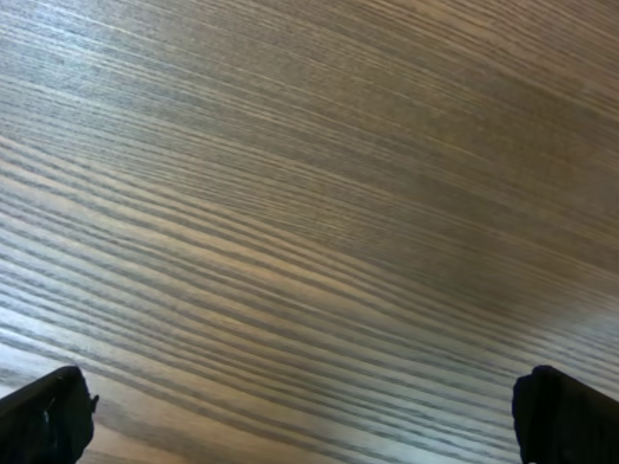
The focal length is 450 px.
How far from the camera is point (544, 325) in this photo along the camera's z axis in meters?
0.267

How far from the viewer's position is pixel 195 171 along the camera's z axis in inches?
8.98

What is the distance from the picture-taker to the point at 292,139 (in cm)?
23.1

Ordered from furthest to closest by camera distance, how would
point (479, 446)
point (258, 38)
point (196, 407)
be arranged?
point (479, 446), point (196, 407), point (258, 38)

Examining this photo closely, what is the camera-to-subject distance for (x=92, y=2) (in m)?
0.209

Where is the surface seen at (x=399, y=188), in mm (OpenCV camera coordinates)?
(48, -23, 242)

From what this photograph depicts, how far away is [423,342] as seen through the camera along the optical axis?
0.852 ft

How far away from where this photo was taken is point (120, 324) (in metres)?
0.237

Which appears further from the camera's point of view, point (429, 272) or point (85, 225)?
point (429, 272)

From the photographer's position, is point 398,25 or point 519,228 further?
point 519,228

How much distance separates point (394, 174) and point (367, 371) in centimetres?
11.3

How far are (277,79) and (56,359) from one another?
18.5 cm

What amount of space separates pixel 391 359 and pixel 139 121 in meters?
0.186

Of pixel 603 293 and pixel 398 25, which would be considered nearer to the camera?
pixel 398 25

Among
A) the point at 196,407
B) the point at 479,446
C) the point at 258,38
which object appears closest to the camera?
the point at 258,38

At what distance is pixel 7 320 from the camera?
23.0 centimetres

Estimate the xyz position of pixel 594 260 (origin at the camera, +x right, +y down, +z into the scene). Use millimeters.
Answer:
(168, 17, 263)

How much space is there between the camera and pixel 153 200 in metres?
0.228

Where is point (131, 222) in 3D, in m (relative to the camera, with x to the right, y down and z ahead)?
(-0.090, -0.005, 0.229)

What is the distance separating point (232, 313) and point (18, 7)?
0.583 feet

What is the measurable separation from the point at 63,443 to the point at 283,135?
0.173 meters

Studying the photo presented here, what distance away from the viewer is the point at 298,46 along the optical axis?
8.79 inches

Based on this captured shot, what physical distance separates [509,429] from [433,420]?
5.1 cm
